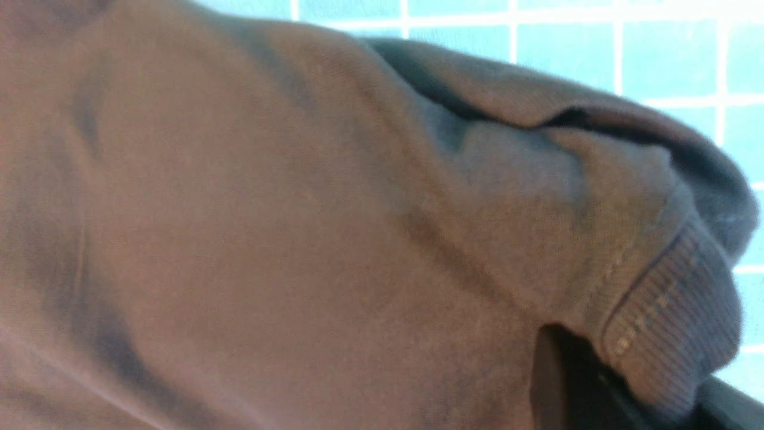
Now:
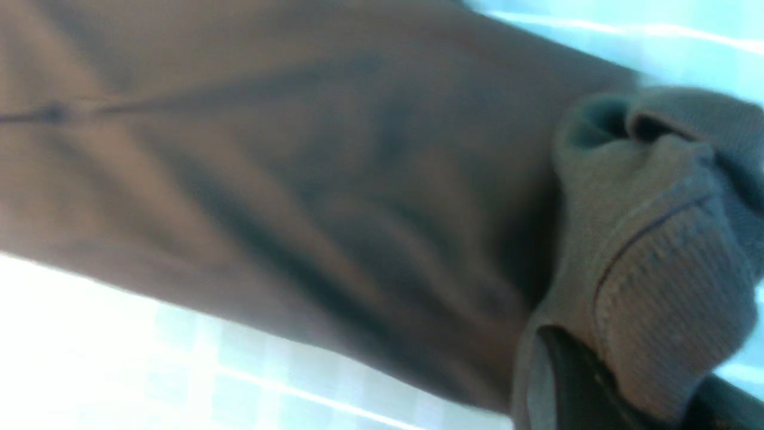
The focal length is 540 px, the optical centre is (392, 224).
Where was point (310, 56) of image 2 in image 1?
out of view
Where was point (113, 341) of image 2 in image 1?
out of view
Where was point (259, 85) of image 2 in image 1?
out of view
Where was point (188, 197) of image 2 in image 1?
out of view
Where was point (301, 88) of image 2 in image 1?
out of view
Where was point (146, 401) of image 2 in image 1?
out of view
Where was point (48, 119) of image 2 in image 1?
out of view
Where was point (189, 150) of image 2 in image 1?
out of view
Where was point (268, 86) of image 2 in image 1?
out of view
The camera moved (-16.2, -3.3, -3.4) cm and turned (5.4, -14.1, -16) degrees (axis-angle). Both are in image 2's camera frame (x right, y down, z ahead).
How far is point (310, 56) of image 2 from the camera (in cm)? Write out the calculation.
Same point in image 1: out of view, so can't triangulate
Estimated depth ≈ 32.3 cm
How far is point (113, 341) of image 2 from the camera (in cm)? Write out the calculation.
Same point in image 1: out of view, so can't triangulate
Estimated depth ≈ 35.6 cm
